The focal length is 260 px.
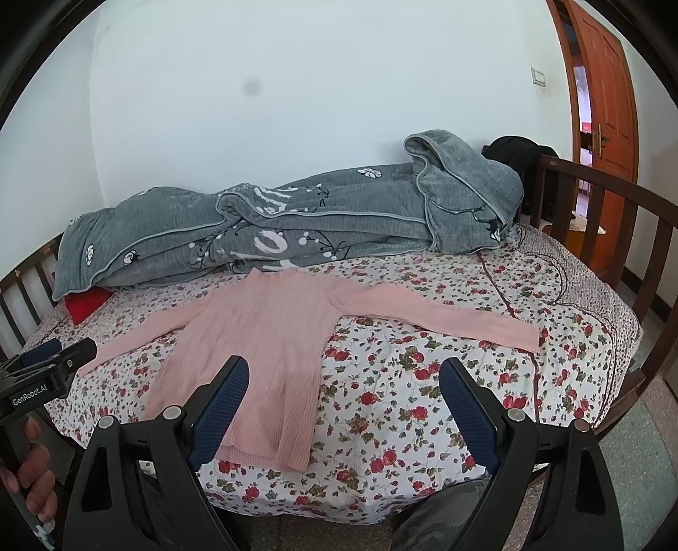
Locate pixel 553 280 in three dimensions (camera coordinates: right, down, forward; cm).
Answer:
(52.1, -2.0, 49.6)

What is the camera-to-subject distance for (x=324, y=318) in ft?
1.661

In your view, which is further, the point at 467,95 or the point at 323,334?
the point at 467,95

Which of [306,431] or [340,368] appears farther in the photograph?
[340,368]

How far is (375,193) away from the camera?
2.380 feet

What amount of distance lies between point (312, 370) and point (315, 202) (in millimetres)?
527

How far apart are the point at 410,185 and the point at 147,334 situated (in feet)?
2.786

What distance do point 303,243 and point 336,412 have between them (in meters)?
0.497

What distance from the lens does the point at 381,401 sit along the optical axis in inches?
13.11

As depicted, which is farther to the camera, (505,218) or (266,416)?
(505,218)

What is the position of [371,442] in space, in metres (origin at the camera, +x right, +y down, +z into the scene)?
(0.036, 0.200, 0.298)

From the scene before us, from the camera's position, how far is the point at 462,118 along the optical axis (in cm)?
83.2

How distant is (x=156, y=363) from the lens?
1.423ft

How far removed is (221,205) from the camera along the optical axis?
73.4 centimetres

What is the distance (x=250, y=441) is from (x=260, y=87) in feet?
3.620

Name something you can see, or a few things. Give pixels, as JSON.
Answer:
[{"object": "orange door", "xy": [602, 127]}]

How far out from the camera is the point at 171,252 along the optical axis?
0.691 metres

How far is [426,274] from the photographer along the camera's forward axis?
621mm
